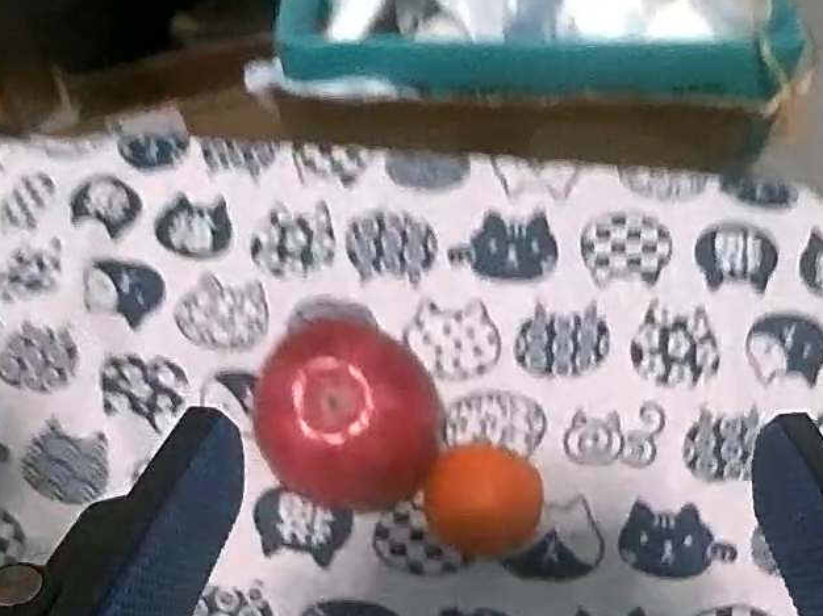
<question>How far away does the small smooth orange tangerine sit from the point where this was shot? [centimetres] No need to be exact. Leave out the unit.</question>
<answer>27</answer>
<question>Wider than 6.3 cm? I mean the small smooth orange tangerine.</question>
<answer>No.</answer>
